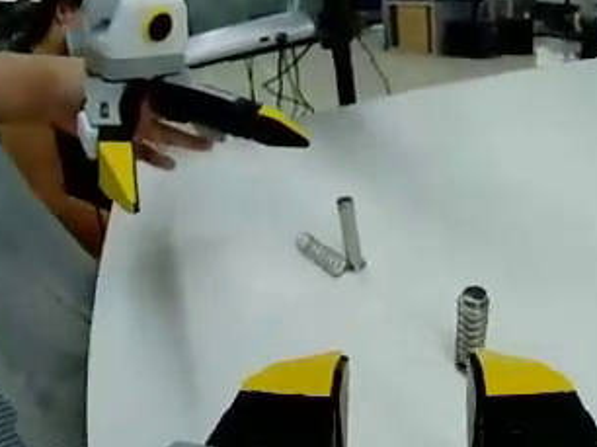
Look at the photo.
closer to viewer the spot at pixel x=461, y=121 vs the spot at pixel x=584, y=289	The spot at pixel x=584, y=289.
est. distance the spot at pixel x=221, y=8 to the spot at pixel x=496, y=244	226 inches.
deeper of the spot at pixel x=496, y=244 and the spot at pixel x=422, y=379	The spot at pixel x=496, y=244.
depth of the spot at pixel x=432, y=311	10 inches.
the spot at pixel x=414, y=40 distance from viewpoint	191 inches.
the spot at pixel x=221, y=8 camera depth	200 inches.
